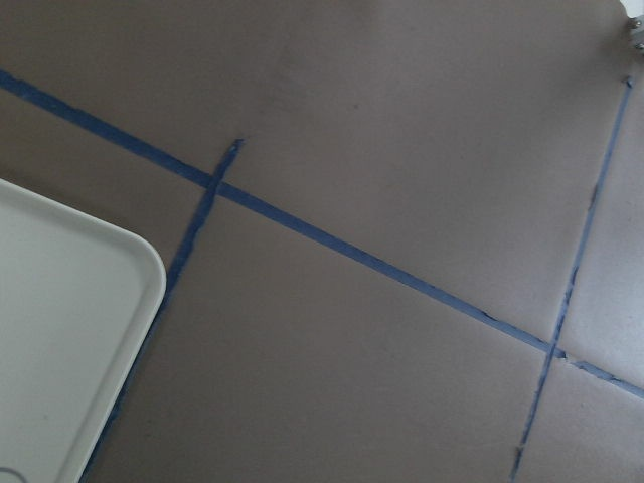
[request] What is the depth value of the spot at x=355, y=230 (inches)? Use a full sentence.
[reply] The camera is separated from the spot at x=355, y=230 by 15.3 inches.
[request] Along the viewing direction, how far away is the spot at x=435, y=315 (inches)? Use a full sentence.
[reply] The scene depth at the spot at x=435, y=315 is 16.9 inches.
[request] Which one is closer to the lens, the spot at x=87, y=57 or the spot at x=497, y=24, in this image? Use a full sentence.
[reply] The nearer to the camera, of the spot at x=87, y=57 and the spot at x=497, y=24, is the spot at x=87, y=57.
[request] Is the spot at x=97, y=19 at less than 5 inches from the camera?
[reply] no
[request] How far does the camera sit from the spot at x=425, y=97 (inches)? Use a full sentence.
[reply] The distance between the lens and the spot at x=425, y=97 is 16.5 inches.
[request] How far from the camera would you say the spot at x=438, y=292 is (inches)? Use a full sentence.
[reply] The spot at x=438, y=292 is at a depth of 17.0 inches.
